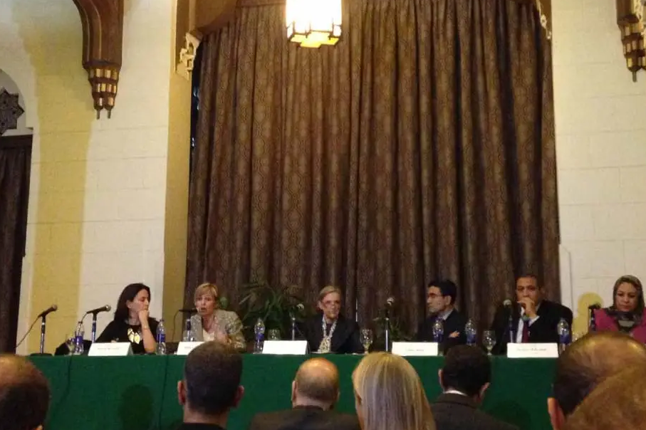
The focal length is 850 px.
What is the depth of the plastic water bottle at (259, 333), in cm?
659.0
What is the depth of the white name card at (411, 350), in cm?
513.7
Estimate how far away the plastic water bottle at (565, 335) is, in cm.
528.1
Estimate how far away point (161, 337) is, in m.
5.875
